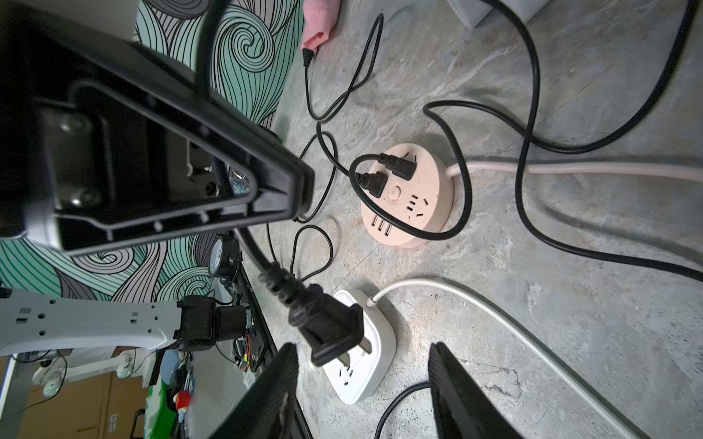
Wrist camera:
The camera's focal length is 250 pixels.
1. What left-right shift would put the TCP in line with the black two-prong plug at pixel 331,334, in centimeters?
Left 1.2cm
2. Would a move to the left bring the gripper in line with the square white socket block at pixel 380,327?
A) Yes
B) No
B
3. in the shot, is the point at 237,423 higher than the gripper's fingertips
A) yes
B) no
B
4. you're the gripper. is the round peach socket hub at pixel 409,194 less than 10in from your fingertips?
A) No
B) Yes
B
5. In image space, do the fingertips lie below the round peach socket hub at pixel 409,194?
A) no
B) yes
B
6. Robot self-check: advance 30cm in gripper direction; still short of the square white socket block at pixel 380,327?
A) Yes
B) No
B
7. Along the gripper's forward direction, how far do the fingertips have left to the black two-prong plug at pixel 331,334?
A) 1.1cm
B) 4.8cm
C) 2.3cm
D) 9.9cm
A
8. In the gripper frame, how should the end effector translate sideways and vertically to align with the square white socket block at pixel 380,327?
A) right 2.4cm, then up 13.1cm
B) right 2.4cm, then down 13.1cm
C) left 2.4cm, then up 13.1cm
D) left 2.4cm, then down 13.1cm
B
